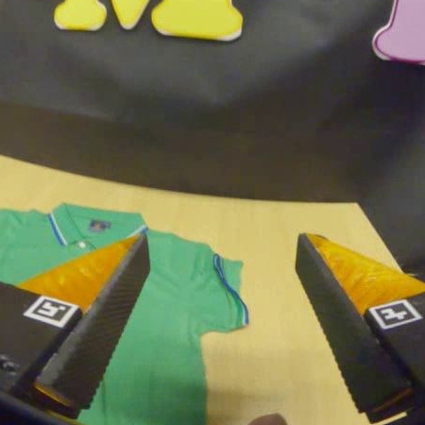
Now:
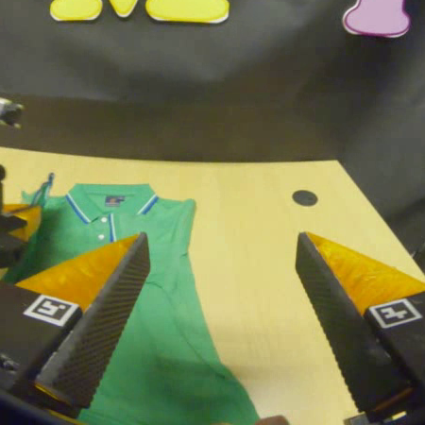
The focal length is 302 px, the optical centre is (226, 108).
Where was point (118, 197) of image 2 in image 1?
[104, 223]
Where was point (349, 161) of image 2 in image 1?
[371, 204]
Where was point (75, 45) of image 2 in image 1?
[76, 56]
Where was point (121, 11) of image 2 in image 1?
[125, 22]
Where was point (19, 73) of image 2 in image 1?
[19, 80]
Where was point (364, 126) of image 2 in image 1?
[390, 165]
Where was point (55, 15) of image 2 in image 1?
[58, 22]
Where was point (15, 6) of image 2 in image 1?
[22, 10]
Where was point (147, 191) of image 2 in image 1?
[137, 220]
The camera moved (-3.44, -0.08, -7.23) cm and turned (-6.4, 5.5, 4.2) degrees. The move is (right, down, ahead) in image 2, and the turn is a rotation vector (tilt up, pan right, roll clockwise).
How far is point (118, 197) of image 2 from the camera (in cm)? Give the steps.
Same point in image 1: (104, 223)
Lens distortion: too large to triangulate
Estimated depth ≈ 52.8 cm
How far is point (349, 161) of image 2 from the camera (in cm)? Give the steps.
Same point in image 1: (371, 204)
Lens distortion: too large to triangulate
Estimated depth ≈ 70.8 cm
